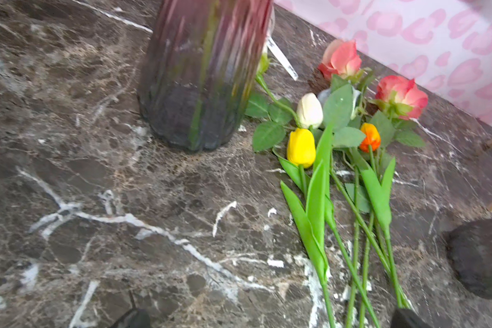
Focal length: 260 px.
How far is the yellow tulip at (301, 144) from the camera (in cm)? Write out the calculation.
Actual span ≈ 4.2 cm
Edges: (298, 165), (305, 129)
Span in pixels = √((305 − 298)² + (165 − 129)²) = 37 px
Depth = focal length × actual span / span in pixels = 260 × 4.2 / 37 = 29.5 cm
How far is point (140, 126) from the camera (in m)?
0.262
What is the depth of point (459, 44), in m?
0.554
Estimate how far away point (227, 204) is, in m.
0.267
